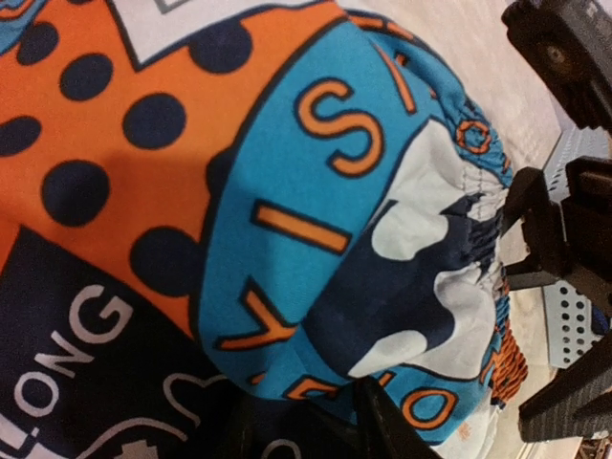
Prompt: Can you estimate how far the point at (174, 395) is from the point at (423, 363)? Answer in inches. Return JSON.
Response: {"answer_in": 2.8}

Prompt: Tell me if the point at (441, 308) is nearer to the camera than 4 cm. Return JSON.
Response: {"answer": false}

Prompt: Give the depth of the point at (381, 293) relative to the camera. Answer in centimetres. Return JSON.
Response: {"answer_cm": 8.5}

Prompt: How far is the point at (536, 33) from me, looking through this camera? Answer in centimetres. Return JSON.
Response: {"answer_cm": 7.8}

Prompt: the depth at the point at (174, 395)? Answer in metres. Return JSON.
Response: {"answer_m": 0.066}

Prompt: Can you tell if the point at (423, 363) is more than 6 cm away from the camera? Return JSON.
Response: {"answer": true}

